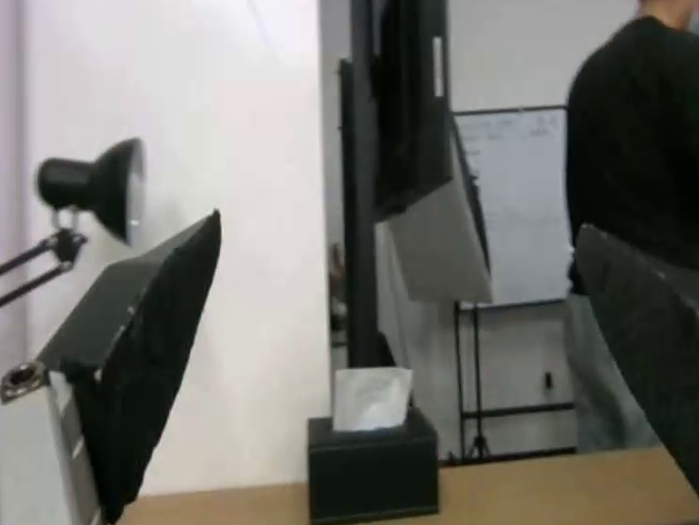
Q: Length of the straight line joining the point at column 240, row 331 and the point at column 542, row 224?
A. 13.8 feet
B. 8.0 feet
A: B
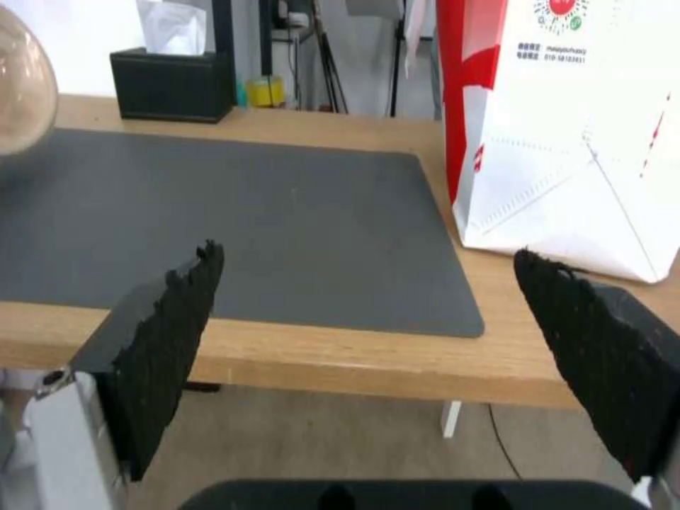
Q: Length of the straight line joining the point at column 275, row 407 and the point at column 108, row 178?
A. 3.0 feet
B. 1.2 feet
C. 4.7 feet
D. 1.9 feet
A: A
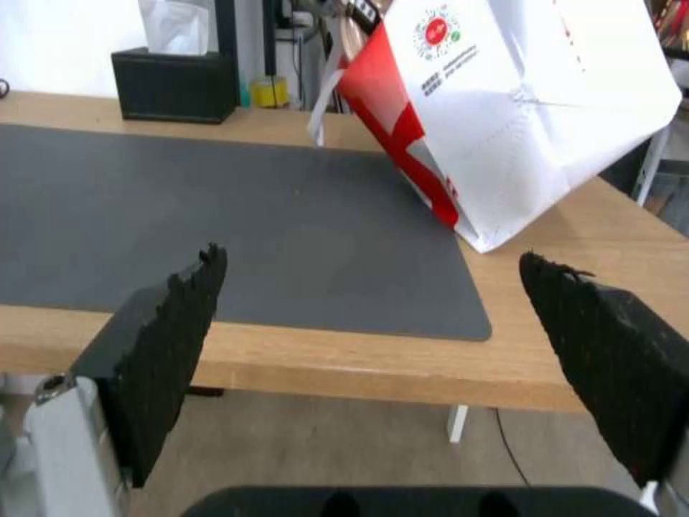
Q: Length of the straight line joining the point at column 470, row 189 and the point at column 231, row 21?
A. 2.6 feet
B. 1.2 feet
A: A
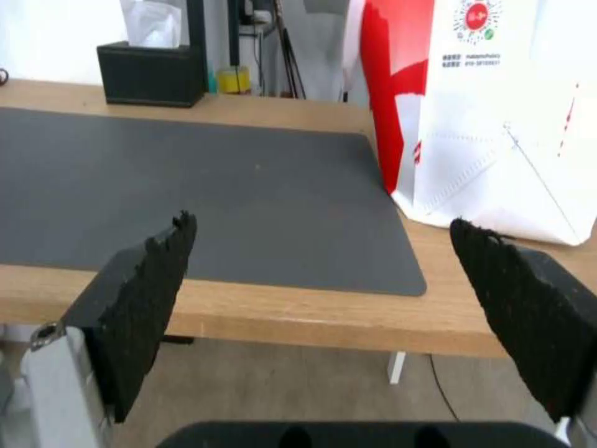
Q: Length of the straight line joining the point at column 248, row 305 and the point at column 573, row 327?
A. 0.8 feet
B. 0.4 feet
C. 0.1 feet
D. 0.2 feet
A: A
